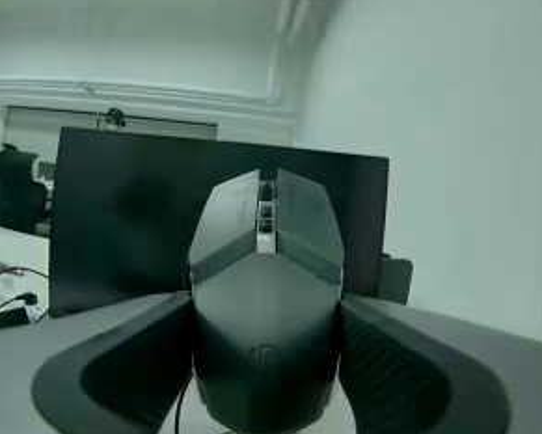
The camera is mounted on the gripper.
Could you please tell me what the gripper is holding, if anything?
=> The gripper appears to be holding a dark grey computer mouse between its two fingers.
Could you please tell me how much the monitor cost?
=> I'm sorry, but the monitor's price can't be determined from this photo.
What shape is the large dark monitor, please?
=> Roughly a wide rectangle.
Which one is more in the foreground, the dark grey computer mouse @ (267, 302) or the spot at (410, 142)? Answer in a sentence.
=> The dark grey computer mouse @ (267, 302) is closer to the camera.
